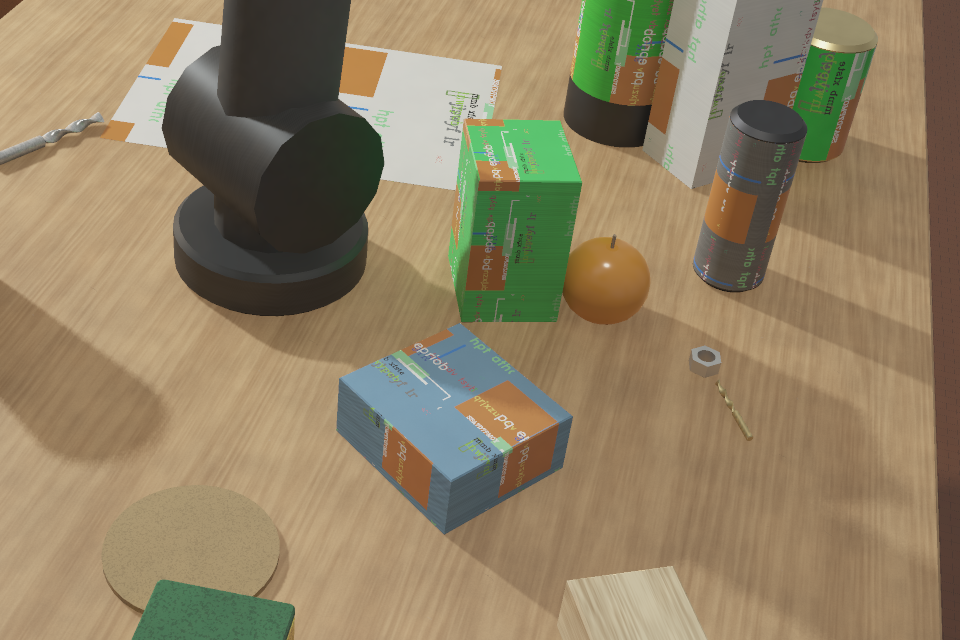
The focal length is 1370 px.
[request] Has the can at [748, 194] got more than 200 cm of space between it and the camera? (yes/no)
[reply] no
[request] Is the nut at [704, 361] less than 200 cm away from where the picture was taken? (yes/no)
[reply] yes
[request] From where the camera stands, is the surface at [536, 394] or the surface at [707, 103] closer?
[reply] surface at [536, 394]
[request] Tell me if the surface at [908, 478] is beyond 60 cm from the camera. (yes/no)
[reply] yes
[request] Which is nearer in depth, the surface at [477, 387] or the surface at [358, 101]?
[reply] surface at [477, 387]
